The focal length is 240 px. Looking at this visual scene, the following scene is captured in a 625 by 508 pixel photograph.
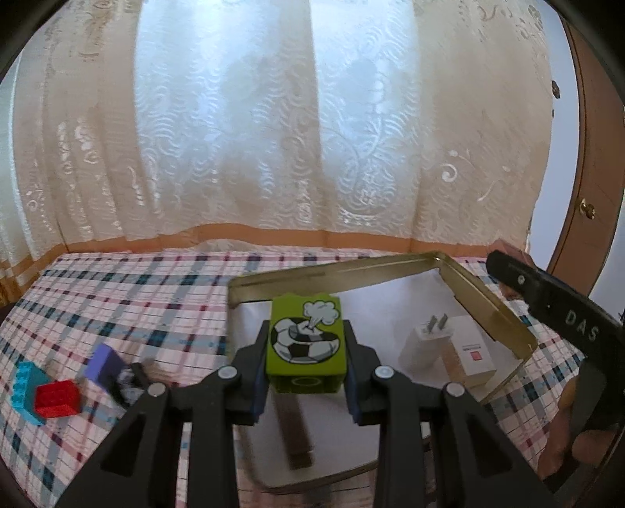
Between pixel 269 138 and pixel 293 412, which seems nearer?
pixel 293 412

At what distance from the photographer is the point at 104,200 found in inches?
12.17

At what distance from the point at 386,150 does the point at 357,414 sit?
31.6 cm

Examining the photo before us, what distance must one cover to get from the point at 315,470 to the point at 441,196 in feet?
1.286

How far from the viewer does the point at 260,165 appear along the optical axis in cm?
30.7

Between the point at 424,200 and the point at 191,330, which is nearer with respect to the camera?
the point at 191,330

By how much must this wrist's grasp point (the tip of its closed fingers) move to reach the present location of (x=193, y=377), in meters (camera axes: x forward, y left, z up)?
(0.057, 0.104, -0.067)

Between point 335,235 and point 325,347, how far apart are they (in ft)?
0.991

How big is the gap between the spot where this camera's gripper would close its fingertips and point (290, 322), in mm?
34

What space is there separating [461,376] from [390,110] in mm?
317

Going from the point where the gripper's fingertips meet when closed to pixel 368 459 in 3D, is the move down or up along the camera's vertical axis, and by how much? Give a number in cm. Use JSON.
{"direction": "down", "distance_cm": 10.5}

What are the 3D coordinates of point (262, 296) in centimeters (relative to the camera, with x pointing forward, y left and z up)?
(25.8, 4.7, -3.1)

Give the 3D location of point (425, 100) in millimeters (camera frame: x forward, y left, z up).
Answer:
(242, -167, 233)

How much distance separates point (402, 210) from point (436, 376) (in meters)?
0.248

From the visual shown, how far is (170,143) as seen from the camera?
27.1cm

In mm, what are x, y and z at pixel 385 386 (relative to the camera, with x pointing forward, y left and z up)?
(70, -27, -40)

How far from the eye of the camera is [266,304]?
25.8 cm

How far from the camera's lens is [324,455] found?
133 mm

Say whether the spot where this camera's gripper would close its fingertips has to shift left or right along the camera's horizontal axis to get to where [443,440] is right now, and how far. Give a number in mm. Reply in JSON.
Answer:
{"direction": "right", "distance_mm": 43}

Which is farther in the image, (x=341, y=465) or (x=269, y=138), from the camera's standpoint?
(x=269, y=138)

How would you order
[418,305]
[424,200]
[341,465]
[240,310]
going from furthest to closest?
[424,200]
[418,305]
[240,310]
[341,465]

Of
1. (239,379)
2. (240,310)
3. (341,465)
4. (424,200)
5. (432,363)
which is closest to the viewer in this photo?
(239,379)

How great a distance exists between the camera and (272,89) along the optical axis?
9.26 inches

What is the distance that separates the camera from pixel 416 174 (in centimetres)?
30.7

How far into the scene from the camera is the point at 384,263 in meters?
0.290

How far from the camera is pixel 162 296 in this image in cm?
27.8

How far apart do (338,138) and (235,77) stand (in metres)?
0.171
